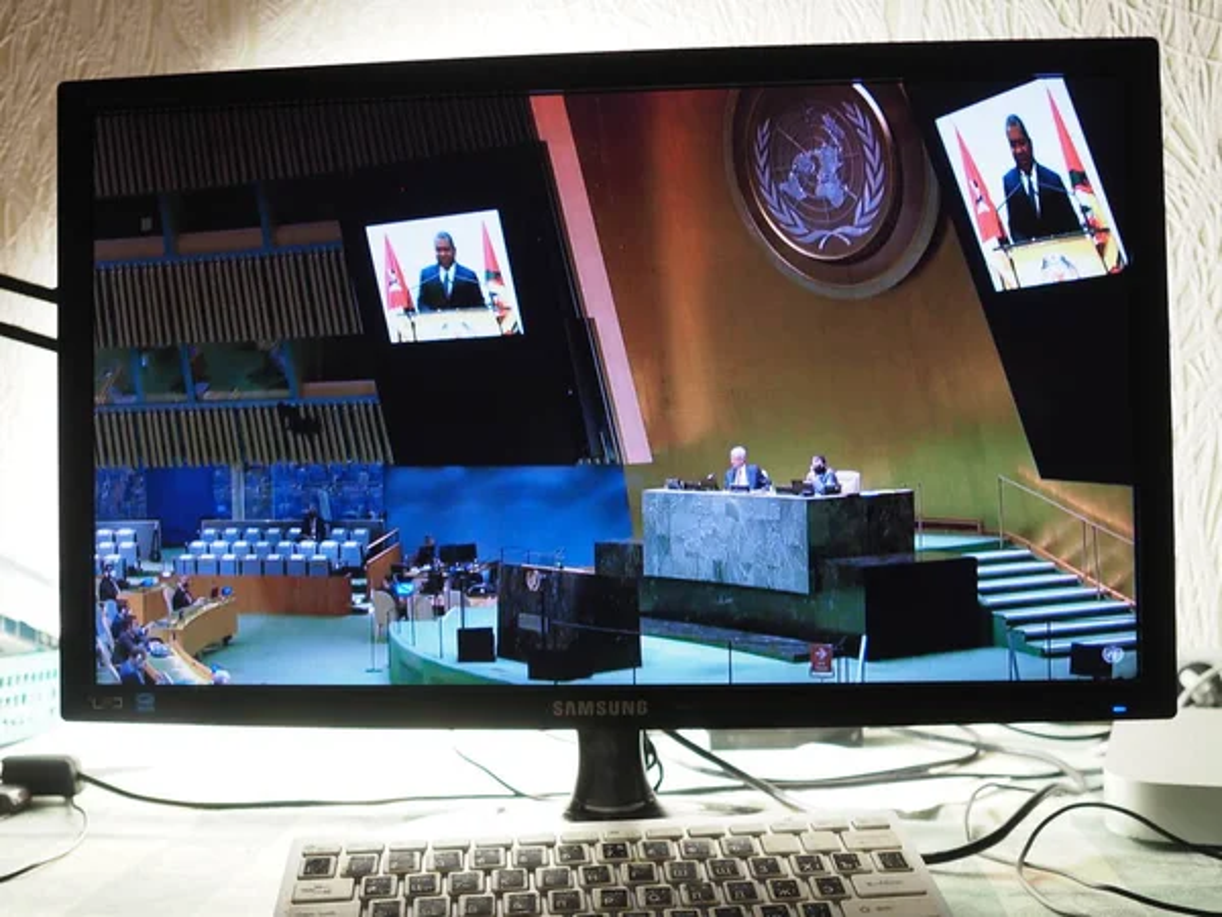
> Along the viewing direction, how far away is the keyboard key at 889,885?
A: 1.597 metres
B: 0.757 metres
B
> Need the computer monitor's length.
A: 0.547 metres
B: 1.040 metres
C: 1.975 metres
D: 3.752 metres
A
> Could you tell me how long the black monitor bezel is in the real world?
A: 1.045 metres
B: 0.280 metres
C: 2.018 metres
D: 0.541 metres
D
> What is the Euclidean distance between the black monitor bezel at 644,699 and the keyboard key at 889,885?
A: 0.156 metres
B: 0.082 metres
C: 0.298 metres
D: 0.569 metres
A
